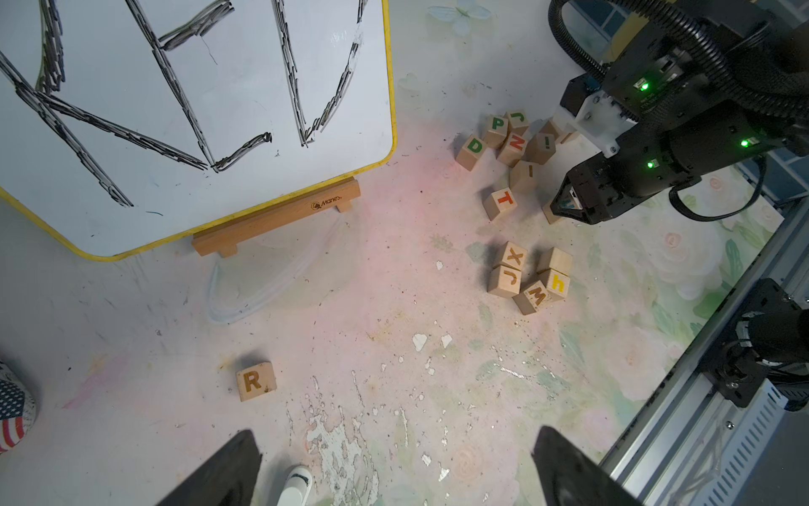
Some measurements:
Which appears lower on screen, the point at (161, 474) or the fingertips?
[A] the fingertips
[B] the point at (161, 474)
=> B
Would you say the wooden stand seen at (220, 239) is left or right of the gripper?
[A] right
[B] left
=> B
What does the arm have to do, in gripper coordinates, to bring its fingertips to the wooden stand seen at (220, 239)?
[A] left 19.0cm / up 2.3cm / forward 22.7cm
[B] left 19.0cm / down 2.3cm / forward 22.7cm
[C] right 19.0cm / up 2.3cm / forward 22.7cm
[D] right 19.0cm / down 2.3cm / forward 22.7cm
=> B
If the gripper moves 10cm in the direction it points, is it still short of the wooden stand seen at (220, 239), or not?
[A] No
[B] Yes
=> B
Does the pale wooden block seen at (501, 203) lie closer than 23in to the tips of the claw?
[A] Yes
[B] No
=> A
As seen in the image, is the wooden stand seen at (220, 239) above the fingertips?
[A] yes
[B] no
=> A
